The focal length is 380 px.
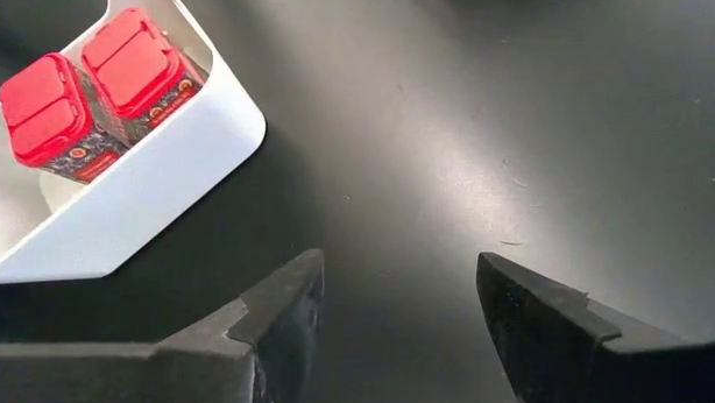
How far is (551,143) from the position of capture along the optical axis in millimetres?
235

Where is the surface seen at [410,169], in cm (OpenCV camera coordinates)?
(3.6, -2.1, 25.1)

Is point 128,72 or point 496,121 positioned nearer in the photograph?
point 128,72

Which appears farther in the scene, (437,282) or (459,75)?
(459,75)

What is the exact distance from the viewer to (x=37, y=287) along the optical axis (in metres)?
0.291

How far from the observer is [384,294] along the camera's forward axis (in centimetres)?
23.4

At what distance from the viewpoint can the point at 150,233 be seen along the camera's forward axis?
10.54 inches

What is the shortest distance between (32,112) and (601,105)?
13.45 inches

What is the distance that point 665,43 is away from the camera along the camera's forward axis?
0.236 meters

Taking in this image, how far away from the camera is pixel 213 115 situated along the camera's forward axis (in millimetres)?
217

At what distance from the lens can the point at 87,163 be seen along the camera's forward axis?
0.233 m

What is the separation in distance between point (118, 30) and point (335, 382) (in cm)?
24.2

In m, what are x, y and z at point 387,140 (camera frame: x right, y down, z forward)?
(0.021, -0.042, 0.260)

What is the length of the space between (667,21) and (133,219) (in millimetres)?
369

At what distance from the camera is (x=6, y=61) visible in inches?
14.37

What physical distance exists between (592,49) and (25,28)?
1.635ft

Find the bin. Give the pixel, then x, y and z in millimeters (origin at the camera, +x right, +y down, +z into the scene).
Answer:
[164, 153], at (-109, -27, 216)

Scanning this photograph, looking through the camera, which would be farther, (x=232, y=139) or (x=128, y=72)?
(x=232, y=139)
